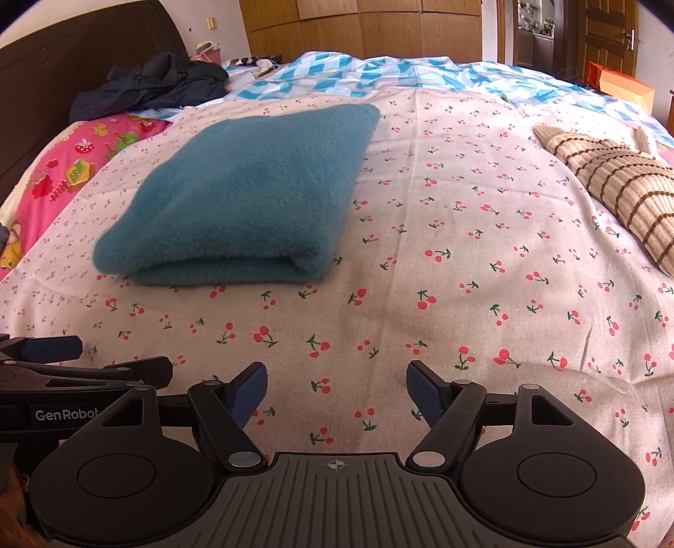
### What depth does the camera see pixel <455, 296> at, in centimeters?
Roughly 19.5 cm

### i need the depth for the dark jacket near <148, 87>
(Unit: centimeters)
Roughly 56.7 cm

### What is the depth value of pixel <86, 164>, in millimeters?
Roughly 441 mm

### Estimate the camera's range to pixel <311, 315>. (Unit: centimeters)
Roughly 20.3 cm

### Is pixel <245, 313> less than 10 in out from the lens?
Yes

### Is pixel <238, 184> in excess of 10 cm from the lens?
Yes

